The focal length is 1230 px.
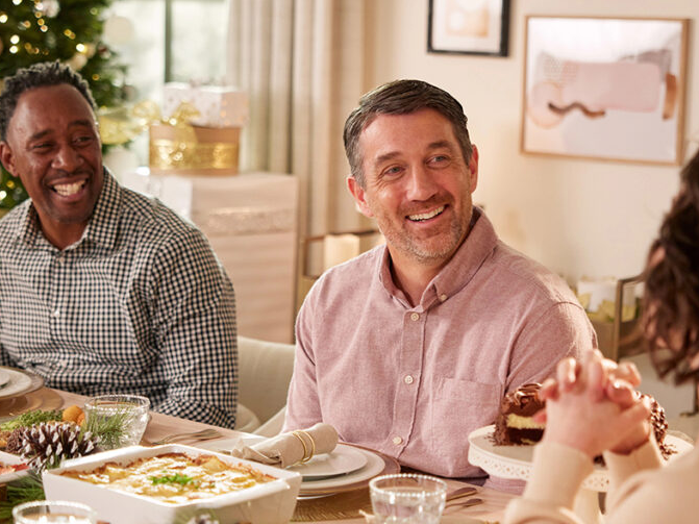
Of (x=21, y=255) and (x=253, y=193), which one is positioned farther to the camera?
(x=253, y=193)

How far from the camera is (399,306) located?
87.7 inches

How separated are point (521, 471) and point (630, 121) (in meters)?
3.54

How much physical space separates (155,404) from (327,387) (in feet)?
2.27

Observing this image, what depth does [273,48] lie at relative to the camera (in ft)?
20.1

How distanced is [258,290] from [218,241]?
37cm

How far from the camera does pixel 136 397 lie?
1.96m

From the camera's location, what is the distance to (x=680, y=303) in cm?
116

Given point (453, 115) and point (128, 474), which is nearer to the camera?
point (128, 474)

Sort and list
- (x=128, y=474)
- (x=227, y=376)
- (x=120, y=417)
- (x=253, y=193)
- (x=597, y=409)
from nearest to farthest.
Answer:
(x=597, y=409)
(x=128, y=474)
(x=120, y=417)
(x=227, y=376)
(x=253, y=193)

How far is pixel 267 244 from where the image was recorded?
5871 mm

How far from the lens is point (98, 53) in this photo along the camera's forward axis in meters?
5.76

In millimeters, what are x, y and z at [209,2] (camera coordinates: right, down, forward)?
(-741, -1378, 6496)

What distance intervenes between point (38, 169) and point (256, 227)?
2915 mm

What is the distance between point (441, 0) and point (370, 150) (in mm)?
3492

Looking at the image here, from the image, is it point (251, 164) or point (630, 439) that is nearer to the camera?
point (630, 439)

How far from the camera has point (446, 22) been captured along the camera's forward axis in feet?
18.3

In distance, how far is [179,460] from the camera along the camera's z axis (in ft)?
5.56

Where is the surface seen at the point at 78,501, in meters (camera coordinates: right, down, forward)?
(-0.34, 0.30, 1.54)

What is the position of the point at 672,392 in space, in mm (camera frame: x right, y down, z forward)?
(1190, 481, 4586)

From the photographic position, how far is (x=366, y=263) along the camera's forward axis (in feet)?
7.72

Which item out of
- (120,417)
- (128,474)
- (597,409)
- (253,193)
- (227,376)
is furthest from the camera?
(253,193)

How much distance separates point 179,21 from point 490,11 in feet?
6.12
